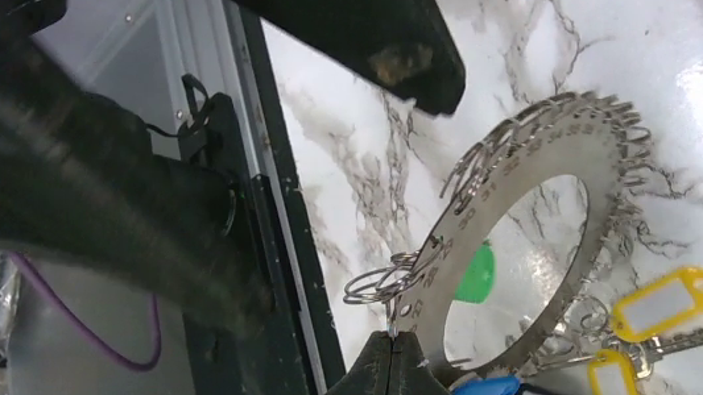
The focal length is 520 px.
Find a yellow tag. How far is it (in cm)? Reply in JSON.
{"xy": [683, 292], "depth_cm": 23.7}
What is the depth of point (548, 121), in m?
0.151
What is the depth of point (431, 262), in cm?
14.5
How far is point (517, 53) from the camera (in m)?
0.293
